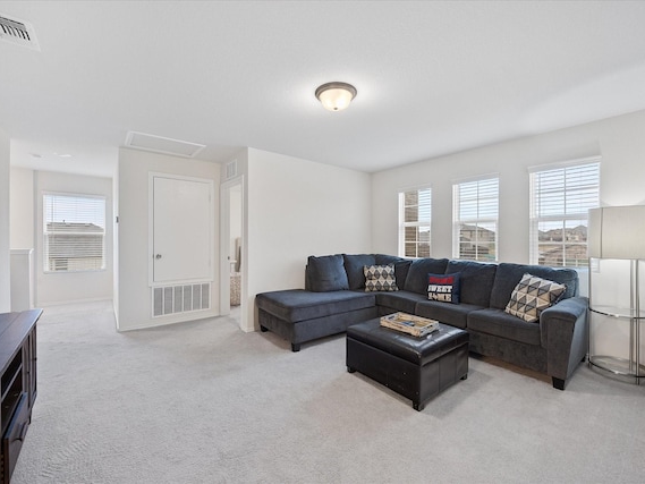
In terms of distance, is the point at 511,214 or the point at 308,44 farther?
the point at 511,214

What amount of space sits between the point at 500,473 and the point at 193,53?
3132 millimetres

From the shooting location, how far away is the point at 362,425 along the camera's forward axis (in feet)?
6.84

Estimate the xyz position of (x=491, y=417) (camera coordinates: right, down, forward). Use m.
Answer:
(1.20, 1.25, 2.17)

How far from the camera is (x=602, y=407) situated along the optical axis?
2295mm

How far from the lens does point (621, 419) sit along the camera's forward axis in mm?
2135

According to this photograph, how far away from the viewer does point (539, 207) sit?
12.1ft

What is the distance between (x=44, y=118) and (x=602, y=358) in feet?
20.3

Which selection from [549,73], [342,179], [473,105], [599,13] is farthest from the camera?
[342,179]

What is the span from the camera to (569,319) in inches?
101

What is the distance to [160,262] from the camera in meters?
4.43

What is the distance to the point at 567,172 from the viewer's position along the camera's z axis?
3455 mm

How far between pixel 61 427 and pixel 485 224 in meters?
4.80

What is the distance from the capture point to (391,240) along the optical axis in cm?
549

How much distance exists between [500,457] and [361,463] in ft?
2.70

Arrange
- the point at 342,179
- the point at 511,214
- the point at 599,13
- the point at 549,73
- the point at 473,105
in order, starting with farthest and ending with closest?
the point at 342,179 → the point at 511,214 → the point at 473,105 → the point at 549,73 → the point at 599,13

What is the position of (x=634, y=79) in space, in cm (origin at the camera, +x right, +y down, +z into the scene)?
(241, -125, 237)

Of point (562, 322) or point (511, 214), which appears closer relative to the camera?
point (562, 322)

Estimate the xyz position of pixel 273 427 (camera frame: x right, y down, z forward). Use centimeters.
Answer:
(-33, 126, 206)

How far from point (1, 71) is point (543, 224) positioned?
209 inches

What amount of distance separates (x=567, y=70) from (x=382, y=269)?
3065 millimetres

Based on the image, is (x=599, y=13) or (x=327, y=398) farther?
(x=327, y=398)

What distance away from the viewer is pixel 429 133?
11.8 ft
